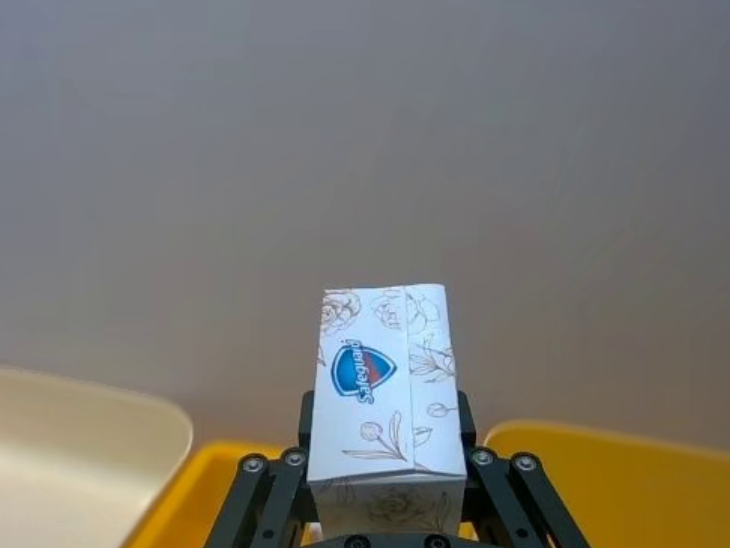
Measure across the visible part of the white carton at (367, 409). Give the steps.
True size ≈ 3.5 cm
Opposite edges: (312, 411), (455, 407)
Apparent size = √((455 - 312)² + (411 - 407)²) = 143 px
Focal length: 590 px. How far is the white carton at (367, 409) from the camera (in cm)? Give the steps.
Distance from the camera = focal length · true size / apparent size = 590 · 3.5 / 143 = 14.4 cm
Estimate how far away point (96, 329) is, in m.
0.419
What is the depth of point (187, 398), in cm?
42.3
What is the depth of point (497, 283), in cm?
33.1
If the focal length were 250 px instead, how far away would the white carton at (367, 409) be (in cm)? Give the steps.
Distance from the camera = focal length · true size / apparent size = 250 · 3.5 / 143 = 6.1 cm
